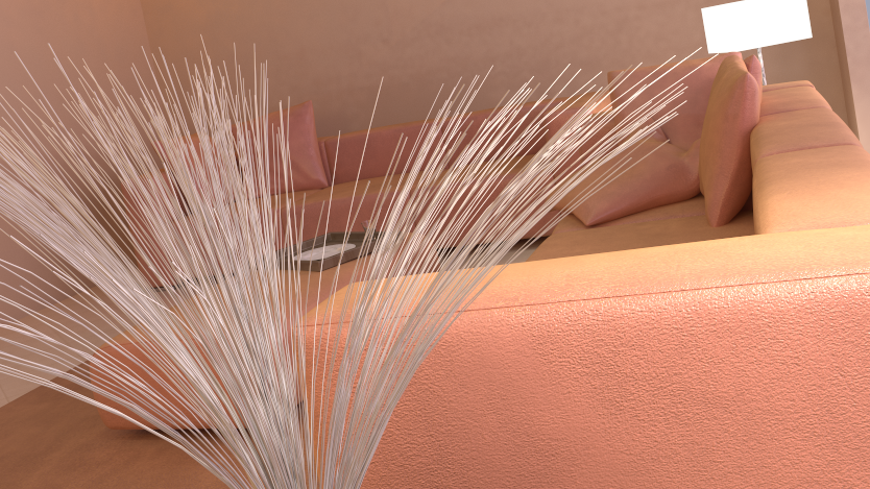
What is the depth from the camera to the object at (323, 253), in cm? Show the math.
Edges: (299, 259), (354, 244)
Actual span across the view ≈ 21.6 cm
Apparent span = √((354 − 299)² + (259 − 244)²) = 57 px
Focal length ≈ 930 px
Depth = focal length × actual span ÷ apparent span = 930 × 21.6 ÷ 57 = 352.4 cm
